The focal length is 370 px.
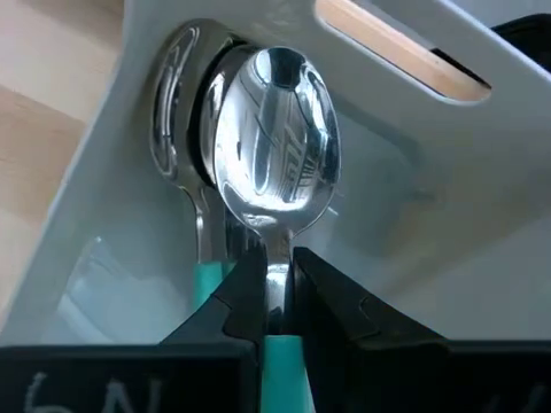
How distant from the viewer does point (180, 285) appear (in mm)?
151

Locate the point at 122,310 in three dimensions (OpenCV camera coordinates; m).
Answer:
(-0.062, 0.042, 0.146)

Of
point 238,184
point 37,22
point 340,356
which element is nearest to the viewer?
point 340,356

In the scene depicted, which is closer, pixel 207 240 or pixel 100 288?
pixel 207 240

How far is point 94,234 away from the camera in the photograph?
14.1cm

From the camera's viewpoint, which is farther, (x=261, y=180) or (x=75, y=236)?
(x=75, y=236)

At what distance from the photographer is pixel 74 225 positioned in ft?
0.455

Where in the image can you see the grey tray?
(482,230)

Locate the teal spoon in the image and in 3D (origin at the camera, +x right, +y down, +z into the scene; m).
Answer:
(276, 126), at (0.000, -0.022, 0.104)

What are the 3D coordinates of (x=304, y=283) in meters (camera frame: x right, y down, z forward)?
(0.007, 0.018, 0.088)

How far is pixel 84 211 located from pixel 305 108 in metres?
0.094

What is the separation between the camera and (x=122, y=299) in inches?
5.73

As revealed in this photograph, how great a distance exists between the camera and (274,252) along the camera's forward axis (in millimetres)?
101

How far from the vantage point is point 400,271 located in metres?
0.166

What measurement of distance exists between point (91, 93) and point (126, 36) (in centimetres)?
2.6

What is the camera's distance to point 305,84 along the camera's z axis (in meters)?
0.106

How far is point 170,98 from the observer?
110 mm

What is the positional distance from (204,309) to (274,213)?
0.134 ft

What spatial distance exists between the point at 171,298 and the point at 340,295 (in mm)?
95
